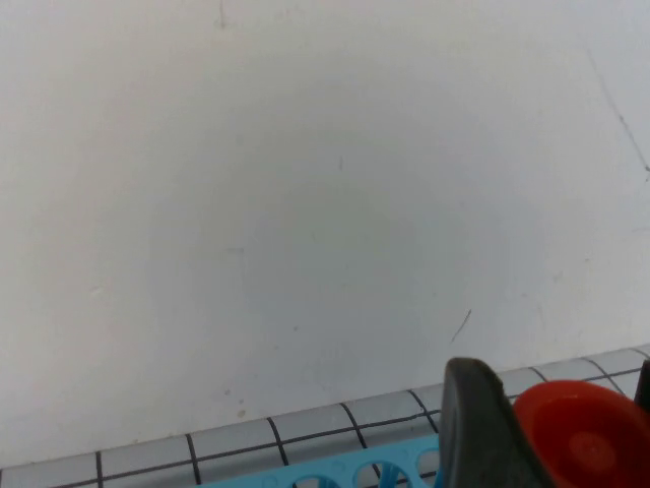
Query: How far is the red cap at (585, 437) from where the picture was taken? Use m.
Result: 0.108 meters
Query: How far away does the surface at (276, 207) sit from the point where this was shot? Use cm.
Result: 30.2 centimeters
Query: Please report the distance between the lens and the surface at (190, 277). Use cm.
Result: 30.6 centimeters
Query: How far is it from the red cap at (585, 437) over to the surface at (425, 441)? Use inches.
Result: 8.0 inches
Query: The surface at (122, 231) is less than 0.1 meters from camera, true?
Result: nope
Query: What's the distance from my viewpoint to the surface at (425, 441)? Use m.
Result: 0.303 meters
